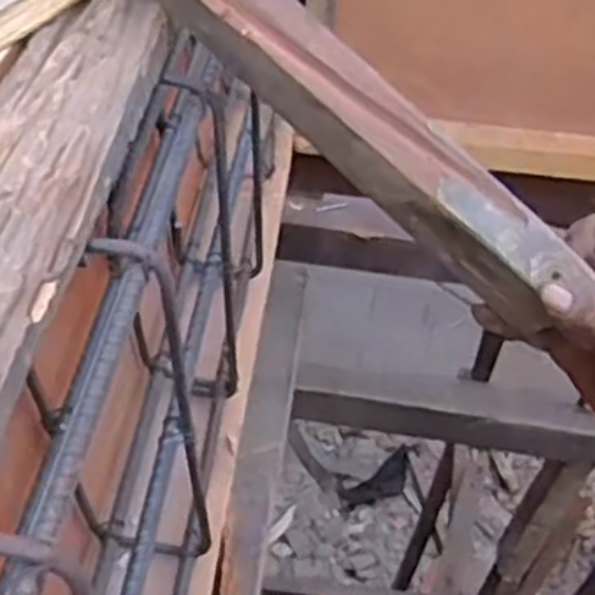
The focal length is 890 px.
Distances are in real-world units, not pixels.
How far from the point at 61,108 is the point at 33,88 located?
19mm

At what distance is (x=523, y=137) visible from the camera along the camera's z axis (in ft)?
4.090

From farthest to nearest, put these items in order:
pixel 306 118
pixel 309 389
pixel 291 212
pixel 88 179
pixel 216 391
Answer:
pixel 309 389 → pixel 291 212 → pixel 216 391 → pixel 306 118 → pixel 88 179

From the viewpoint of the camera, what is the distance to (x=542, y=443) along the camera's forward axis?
1.243m

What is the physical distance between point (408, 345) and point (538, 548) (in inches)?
20.10

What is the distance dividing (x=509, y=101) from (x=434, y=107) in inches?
4.14

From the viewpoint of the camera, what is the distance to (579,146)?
1245 mm

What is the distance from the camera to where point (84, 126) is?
0.455 metres

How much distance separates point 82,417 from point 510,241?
0.253 m

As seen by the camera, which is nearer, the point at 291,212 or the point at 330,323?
the point at 291,212

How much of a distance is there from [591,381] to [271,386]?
2.007 ft

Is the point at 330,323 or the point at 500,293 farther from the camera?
the point at 330,323

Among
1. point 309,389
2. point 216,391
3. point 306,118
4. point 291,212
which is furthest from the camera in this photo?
point 309,389

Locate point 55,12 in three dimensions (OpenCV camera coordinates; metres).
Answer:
(-0.137, -0.162, 0.502)

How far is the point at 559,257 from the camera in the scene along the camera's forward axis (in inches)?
19.75

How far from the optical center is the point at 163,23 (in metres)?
0.535

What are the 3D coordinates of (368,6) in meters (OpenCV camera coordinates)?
(0.091, -0.377, 1.131)

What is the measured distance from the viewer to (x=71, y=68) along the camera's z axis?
1.576ft

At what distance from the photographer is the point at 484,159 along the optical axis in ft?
4.110

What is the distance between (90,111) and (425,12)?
78.0cm

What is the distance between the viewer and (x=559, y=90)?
1.209 meters

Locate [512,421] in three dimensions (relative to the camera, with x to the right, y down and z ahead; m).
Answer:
(0.289, 0.165, 1.200)

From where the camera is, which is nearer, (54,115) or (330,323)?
(54,115)
